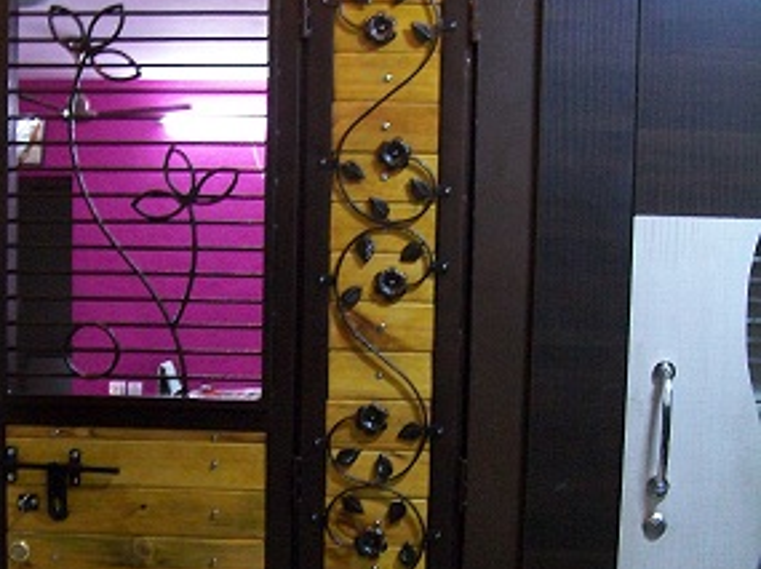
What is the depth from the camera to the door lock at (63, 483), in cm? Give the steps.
Edges: (4, 469), (119, 472)
True size across the line of sight ≈ 23.3 cm
Apparent size = √((119 − 4)² + (472 − 469)²) = 115 px
Focal length ≈ 1200 px
Distance from the camera = focal length × true size / apparent size = 1200 × 23.3 / 115 = 243.1 cm
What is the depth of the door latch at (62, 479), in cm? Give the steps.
Edges: (4, 469), (119, 472)
True size across the line of sight ≈ 23.4 cm
Apparent size = √((119 − 4)² + (472 − 469)²) = 115 px
Distance from the camera = focal length × true size / apparent size = 1200 × 23.4 / 115 = 244.2 cm
